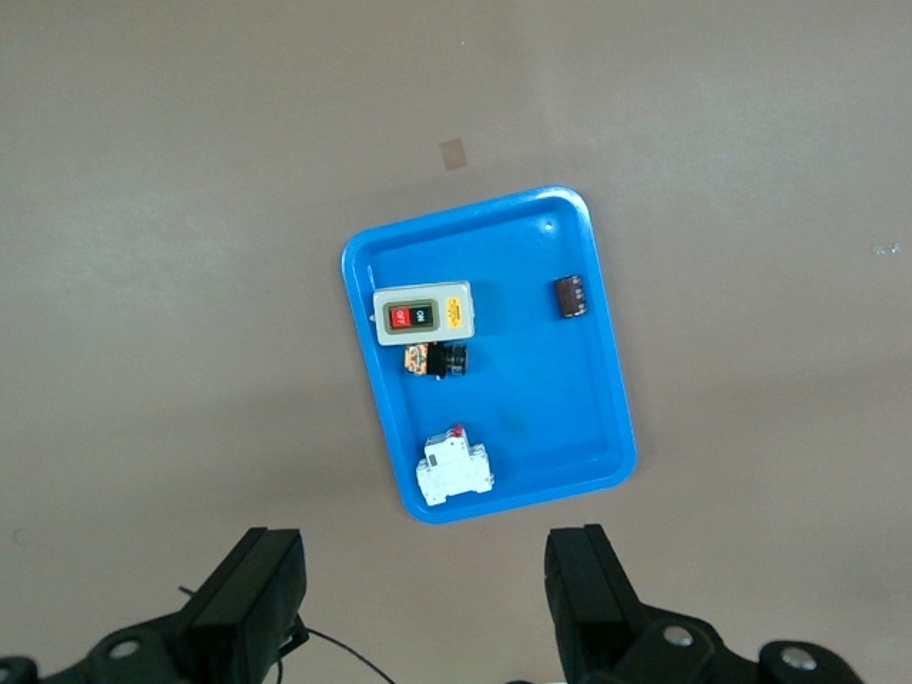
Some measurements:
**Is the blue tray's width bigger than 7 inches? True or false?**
true

